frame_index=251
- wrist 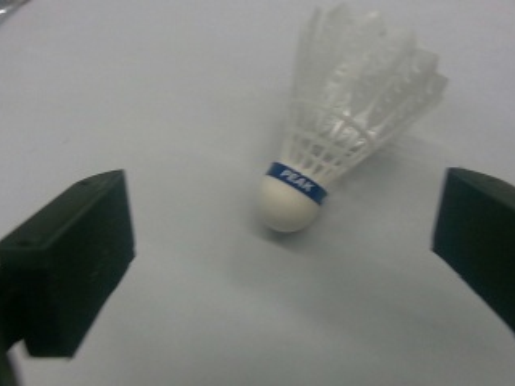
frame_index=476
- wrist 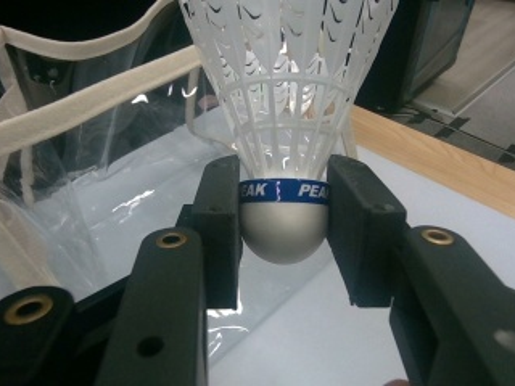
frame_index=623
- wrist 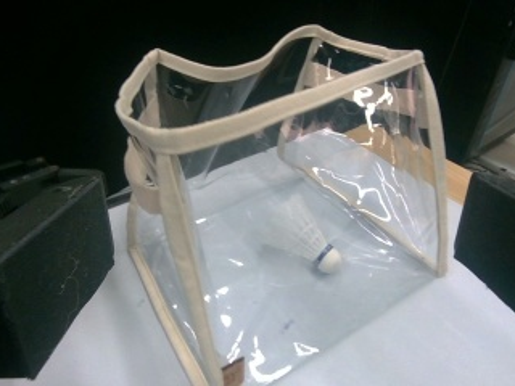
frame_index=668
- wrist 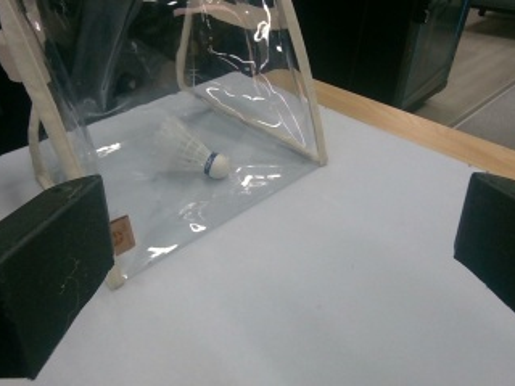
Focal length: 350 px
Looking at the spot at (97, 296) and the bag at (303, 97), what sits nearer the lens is the spot at (97, 296).
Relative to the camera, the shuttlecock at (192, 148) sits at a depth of 41.0 cm.
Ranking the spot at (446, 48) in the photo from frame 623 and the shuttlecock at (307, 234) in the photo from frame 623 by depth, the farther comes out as the spot at (446, 48) in the photo from frame 623.
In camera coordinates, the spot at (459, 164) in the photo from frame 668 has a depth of 37.7 cm.
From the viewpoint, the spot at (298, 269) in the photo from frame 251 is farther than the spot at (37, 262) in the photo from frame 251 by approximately 8.2 cm.
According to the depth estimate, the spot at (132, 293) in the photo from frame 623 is 33.4 cm from the camera.
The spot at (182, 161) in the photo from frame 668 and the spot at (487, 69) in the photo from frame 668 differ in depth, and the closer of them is the spot at (182, 161) in the photo from frame 668.
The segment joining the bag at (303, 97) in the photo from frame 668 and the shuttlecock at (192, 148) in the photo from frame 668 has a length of 14.0 cm.
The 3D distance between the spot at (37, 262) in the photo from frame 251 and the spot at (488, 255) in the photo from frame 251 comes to 9.3 cm.
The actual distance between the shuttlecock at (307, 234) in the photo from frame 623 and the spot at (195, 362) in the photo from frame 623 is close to 17.6 cm.
